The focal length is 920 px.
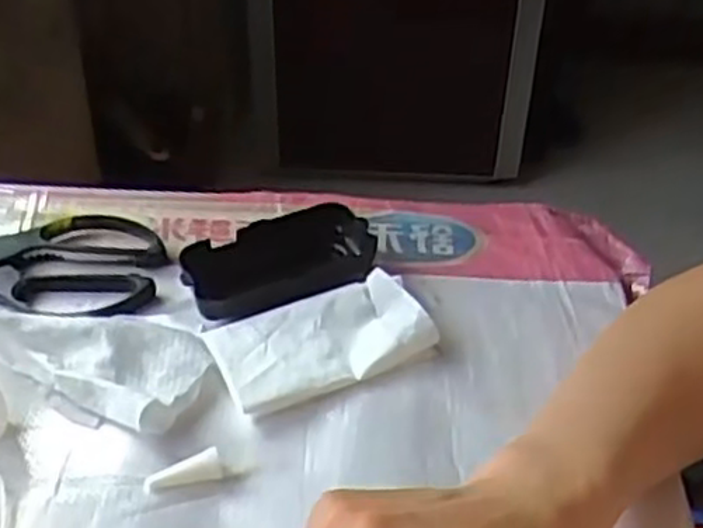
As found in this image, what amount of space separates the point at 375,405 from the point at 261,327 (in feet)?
0.25

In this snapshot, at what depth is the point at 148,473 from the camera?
0.43 meters

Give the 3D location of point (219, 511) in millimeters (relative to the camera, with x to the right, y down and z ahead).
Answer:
(-60, 113, 420)

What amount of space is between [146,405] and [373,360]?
0.12 metres

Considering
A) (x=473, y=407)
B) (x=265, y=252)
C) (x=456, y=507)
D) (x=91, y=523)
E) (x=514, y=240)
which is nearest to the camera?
(x=456, y=507)

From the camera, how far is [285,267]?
53.4 cm

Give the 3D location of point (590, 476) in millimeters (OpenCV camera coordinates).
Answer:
(89, 79, 340)

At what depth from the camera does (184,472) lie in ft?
1.40

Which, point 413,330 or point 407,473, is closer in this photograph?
point 407,473

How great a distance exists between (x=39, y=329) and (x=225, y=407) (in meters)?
0.10

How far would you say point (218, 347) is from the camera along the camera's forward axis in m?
0.49

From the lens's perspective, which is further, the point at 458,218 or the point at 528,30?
the point at 528,30

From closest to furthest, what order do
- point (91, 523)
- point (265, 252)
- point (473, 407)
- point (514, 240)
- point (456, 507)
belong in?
point (456, 507), point (91, 523), point (473, 407), point (265, 252), point (514, 240)

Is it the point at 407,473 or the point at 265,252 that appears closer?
the point at 407,473

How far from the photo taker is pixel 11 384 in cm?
48.4

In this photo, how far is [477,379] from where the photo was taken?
0.50 meters

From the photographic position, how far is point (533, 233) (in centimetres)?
60.0

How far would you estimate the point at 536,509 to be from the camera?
0.32 metres

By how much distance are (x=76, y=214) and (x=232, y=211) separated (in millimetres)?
100

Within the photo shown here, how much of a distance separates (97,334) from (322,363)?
11.7cm

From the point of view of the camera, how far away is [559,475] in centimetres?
33.8

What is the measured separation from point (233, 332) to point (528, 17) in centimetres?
184.6

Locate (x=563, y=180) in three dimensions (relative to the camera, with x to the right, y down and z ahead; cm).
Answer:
(58.9, -23.2, 254.7)
